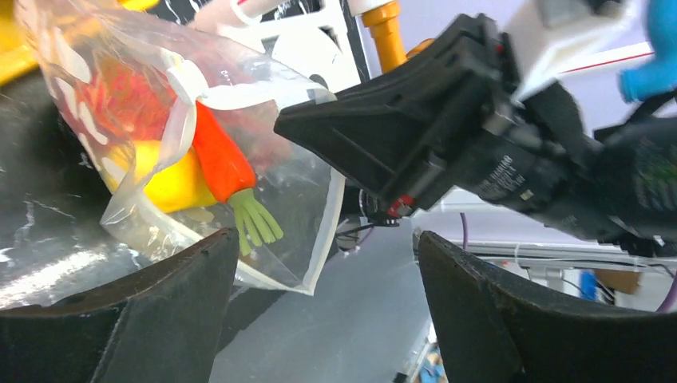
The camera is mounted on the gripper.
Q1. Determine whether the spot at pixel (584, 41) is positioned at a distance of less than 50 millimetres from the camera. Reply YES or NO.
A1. NO.

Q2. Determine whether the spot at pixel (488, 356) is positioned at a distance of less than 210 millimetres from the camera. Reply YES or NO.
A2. YES.

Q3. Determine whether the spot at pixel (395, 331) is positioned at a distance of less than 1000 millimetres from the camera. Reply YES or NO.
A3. YES.

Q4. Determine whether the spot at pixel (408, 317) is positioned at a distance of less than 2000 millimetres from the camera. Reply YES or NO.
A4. YES.

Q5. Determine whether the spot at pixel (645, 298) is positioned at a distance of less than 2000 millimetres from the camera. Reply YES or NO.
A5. NO.

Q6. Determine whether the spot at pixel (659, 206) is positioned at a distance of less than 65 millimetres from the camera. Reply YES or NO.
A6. NO.

